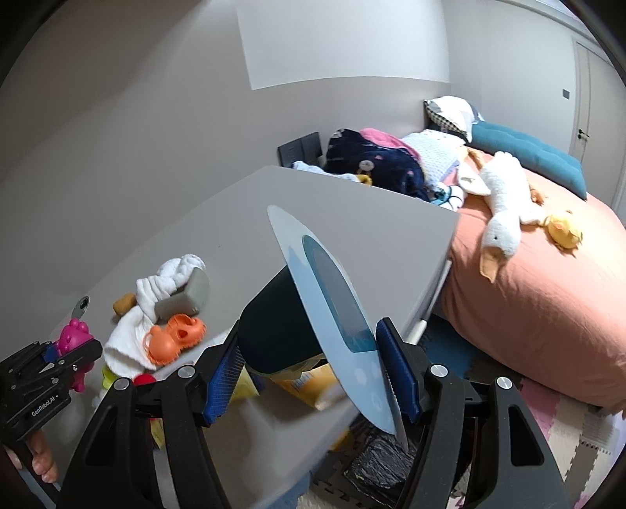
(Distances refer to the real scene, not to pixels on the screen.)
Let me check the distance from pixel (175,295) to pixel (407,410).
10.9 in
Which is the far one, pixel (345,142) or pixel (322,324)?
pixel (345,142)
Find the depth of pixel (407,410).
2.6 in
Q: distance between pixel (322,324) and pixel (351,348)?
0.6 in
